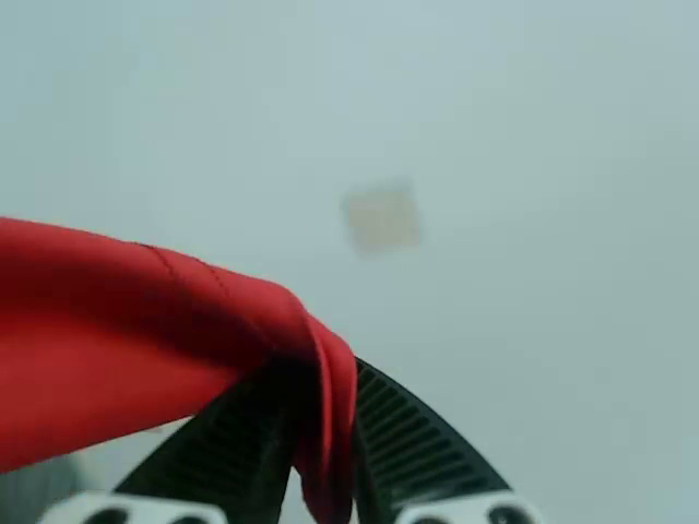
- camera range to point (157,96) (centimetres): 35.9
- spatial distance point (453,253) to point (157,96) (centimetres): 25.2
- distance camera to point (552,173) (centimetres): 37.6
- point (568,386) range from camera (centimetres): 43.6
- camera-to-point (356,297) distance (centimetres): 41.0
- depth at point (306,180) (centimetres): 37.6
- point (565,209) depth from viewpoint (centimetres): 38.6
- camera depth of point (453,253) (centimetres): 39.5
